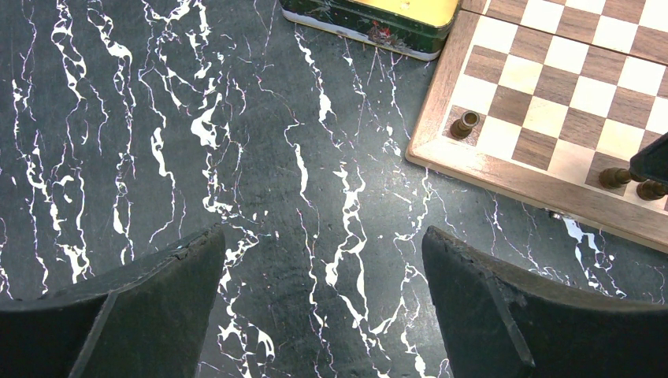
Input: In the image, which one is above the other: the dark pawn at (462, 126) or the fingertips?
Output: the dark pawn at (462, 126)
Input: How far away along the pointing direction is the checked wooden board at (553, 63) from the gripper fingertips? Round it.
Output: 0.19 meters
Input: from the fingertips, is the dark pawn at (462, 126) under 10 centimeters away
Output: no
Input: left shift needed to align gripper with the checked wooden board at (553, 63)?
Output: no
